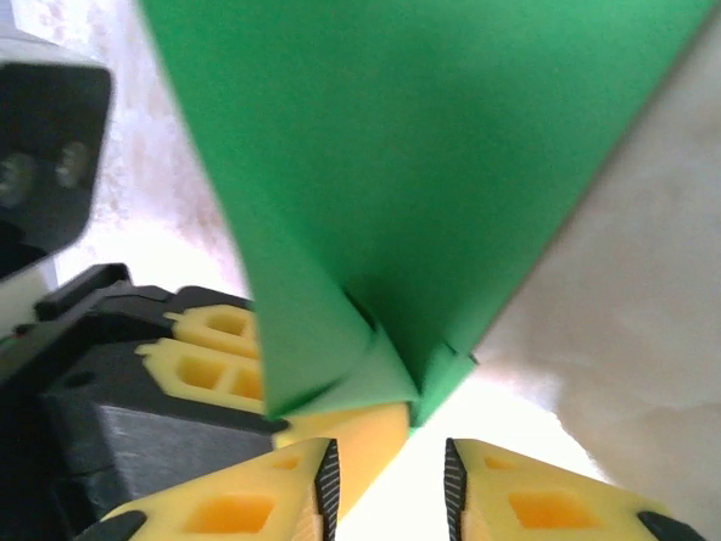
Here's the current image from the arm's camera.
Determine the vertical component, in the gripper camera image, of the green paper at (420, 129)'s offset from the gripper's pointing line. A rough figure will do. Should be 6 centimetres up.
Tool tip moves 8.6 centimetres along its heading. Still short of the green paper at (420, 129) afterwards? (Y/N) N
